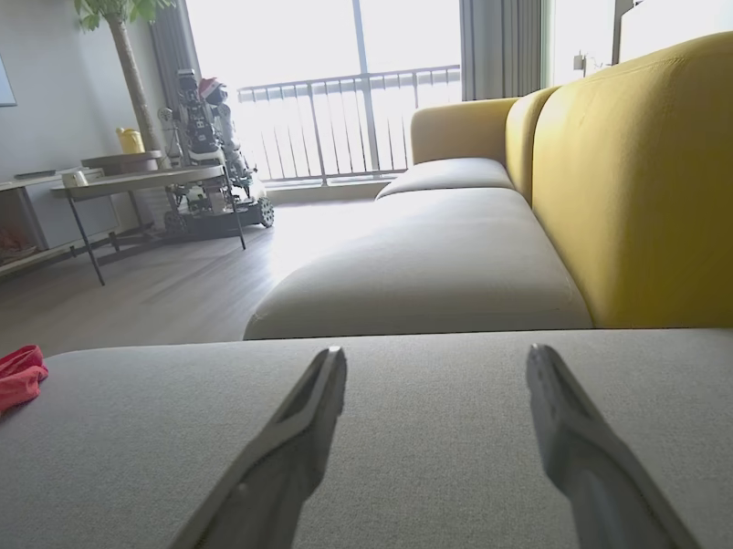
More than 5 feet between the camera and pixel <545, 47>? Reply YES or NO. YES.
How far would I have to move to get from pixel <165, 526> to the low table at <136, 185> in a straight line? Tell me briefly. Roughly 7.3 feet in a straight line.
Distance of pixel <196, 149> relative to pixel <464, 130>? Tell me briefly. They're about 5.0 feet apart.
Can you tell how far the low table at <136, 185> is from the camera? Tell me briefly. That's 7.4 feet.
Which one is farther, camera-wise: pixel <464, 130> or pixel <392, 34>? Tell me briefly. I'd go with pixel <392, 34>.
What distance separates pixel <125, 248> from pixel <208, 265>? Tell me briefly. Estimated: 3.0 feet.
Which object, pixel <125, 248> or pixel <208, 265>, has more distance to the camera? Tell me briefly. Pixel <125, 248>.
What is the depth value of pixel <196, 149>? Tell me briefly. About 9.0 feet.
